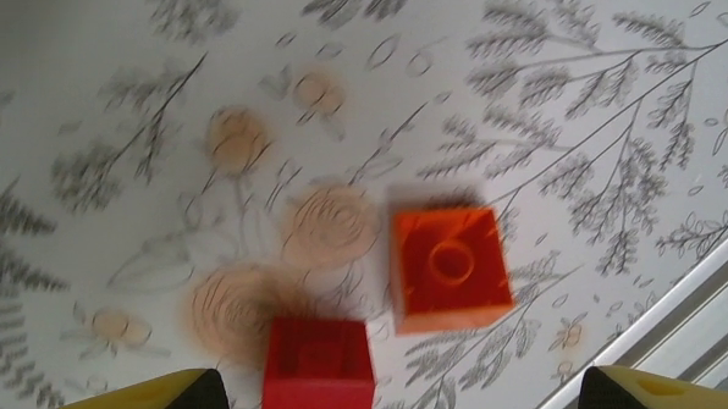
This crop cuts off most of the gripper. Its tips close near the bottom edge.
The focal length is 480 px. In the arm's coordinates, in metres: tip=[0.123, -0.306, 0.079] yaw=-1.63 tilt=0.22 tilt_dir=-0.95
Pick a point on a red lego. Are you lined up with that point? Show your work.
Red lego: pixel (314, 399)
Spot straight below the gripper: (368, 259)
Offset right in the picture ≈ -0.019 m
Offset up in the picture ≈ -0.029 m
Picture right, in the arm's axes = (cos(yaw), sin(yaw)) = (cos(-1.63), sin(-1.63)) = (-0.059, -0.998)
Picture up, in the arm's axes = (-sin(yaw), cos(yaw)) = (0.998, -0.059)
Move = offset right * picture right + offset up * picture up = -0.019 * (-0.059, -0.998) + (-0.029) * (0.998, -0.059) = (-0.028, 0.021) m
Target = tip + move = (0.123, -0.306) + (-0.028, 0.021) = (0.095, -0.285) m
Distance to move = sqrt((-0.028)^2 + 0.021^2) = 0.035 m
Lined up (within 0.02 m)? 0.035 >= 0.02, so no
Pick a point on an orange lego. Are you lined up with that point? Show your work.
Orange lego: pixel (450, 267)
Spot straight below the gripper: (368, 259)
Offset right in the picture ≈ 0.022 m
Offset up in the picture ≈ 0.003 m
Picture right, in the arm's axes = (cos(yaw), sin(yaw)) = (cos(-1.63), sin(-1.63)) = (-0.059, -0.998)
Picture up, in the arm's axes = (-sin(yaw), cos(yaw)) = (0.998, -0.059)
Move = offset right * picture right + offset up * picture up = 0.022 * (-0.059, -0.998) + 0.003 * (0.998, -0.059) = (0.002, -0.022) m
Target = tip + move = (0.123, -0.306) + (0.002, -0.022) = (0.125, -0.328) m
Distance to move = sqrt(0.002^2 + (-0.022)^2) = 0.022 m
Lined up (within 0.02 m)? 0.022 >= 0.02, so no
